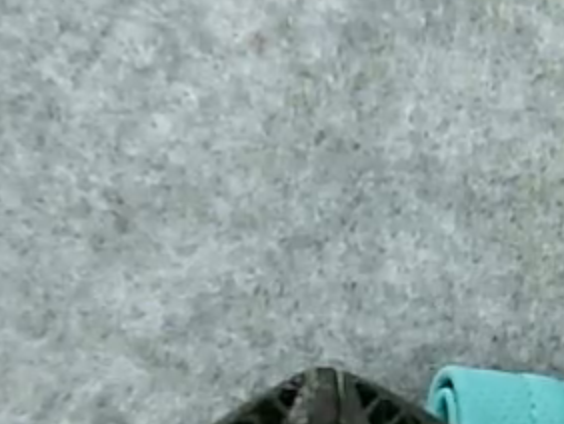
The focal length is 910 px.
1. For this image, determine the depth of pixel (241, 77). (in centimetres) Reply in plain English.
In camera coordinates, pixel (241, 77) has a depth of 15.6 centimetres.
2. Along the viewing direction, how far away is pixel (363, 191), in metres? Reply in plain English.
Pixel (363, 191) is at a depth of 0.154 metres.
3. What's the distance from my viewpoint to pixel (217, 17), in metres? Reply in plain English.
From where the picture was taken, pixel (217, 17) is about 0.158 metres away.
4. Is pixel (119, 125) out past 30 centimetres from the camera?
No.
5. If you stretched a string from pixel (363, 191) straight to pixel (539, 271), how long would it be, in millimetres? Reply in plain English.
Pixel (363, 191) and pixel (539, 271) sit about 34 millimetres from each other.
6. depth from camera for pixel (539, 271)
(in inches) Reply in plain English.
Seen from the camera, pixel (539, 271) lies at a depth of 6.0 inches.
